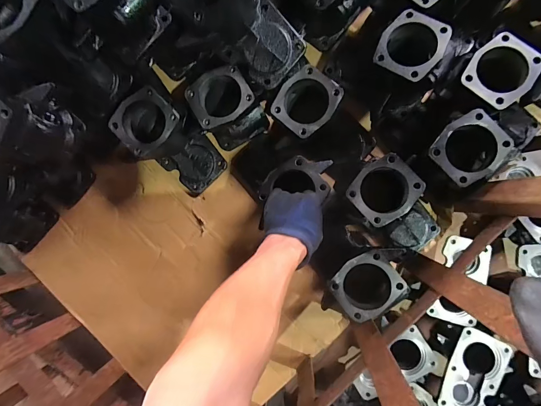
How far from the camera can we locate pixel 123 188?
0.66 metres

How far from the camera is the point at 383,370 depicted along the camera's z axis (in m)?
0.41

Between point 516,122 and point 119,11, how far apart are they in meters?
0.67

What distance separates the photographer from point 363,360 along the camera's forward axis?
1.532 ft

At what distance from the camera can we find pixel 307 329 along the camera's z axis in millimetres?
630

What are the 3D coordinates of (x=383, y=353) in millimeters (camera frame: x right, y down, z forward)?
(156, 207, 440)

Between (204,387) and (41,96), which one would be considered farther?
(41,96)

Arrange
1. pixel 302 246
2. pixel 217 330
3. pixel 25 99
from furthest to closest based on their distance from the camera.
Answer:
pixel 25 99
pixel 302 246
pixel 217 330

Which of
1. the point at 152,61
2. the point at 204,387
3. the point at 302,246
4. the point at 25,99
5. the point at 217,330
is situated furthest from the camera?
the point at 152,61

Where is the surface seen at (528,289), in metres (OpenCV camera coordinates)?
(0.146, 0.049, 0.180)

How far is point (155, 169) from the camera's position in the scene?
657 mm

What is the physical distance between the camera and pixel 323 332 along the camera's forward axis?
0.63 metres

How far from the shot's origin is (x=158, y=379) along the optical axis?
23.3 cm

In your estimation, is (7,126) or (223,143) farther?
(223,143)

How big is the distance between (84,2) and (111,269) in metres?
0.48

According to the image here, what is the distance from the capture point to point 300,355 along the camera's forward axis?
63.0 cm

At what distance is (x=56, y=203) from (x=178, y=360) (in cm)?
58.0

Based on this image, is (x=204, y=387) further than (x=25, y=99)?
No

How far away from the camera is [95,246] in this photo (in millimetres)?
675

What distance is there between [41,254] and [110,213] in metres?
0.17

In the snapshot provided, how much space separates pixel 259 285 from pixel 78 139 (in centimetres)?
41.7

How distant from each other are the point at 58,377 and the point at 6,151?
626 millimetres

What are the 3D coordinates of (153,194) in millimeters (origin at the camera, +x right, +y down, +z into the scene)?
(-243, -17, 661)
